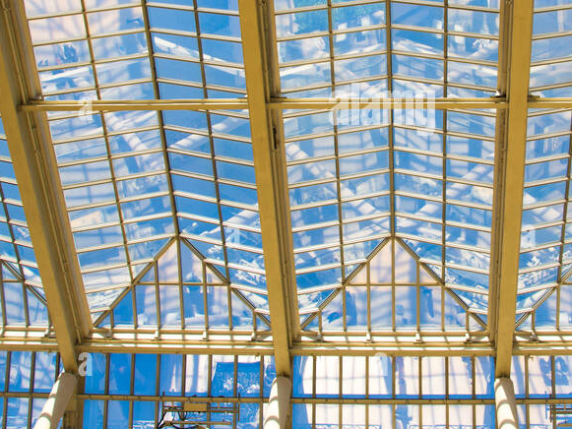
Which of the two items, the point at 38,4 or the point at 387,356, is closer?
the point at 38,4

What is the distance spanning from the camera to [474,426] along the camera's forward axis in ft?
90.0

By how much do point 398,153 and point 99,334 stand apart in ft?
34.5

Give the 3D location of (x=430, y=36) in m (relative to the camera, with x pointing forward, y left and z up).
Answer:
(21.70, -3.51, 4.32)

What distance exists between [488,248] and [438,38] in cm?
694

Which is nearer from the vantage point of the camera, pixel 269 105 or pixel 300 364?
pixel 269 105

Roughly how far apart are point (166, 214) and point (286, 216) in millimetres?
3699

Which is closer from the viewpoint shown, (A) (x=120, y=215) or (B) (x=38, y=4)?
(B) (x=38, y=4)

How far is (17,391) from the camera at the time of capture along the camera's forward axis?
29095 millimetres

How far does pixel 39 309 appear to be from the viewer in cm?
2810

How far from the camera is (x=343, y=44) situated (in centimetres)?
2205

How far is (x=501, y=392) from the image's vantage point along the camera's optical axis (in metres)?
25.6

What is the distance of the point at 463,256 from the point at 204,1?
10515 millimetres

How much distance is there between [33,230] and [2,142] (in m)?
2.46

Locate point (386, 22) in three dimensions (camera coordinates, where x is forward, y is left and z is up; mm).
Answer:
(21794, -2439, 4685)

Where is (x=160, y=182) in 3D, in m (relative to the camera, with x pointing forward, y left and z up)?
(25.58, 3.41, 0.90)

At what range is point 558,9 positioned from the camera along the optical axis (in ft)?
67.5

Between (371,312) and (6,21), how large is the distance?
42.6ft

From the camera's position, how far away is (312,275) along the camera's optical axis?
26769 mm

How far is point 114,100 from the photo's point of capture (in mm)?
22443

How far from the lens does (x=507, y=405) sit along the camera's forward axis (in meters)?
25.2
